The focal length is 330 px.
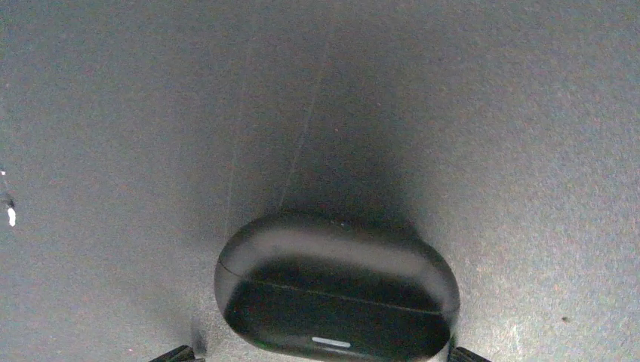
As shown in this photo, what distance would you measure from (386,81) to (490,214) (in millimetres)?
49

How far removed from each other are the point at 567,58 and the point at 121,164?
12.6cm

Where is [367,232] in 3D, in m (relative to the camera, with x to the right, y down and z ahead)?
(0.012, 0.013, 0.089)

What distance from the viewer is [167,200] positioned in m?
0.098

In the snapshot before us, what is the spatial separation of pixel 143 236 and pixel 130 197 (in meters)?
0.013

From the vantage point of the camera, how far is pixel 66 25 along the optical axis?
88 mm

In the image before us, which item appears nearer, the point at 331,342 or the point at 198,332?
the point at 331,342

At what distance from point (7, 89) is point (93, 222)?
0.143 feet

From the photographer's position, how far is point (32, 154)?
0.318ft

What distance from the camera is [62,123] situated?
94 mm

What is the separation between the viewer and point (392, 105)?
0.292 ft

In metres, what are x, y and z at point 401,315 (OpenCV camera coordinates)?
(0.020, 0.034, 0.085)

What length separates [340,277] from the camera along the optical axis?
0.084m

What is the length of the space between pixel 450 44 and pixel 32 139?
0.399 feet

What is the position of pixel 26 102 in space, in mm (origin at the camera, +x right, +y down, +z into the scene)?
(-85, -23, 93)

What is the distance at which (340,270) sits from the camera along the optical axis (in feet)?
0.276

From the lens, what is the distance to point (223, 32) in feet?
0.284

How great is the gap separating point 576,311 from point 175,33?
14.3 cm

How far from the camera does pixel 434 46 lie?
8.5 centimetres

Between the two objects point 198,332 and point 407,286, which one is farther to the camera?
point 198,332
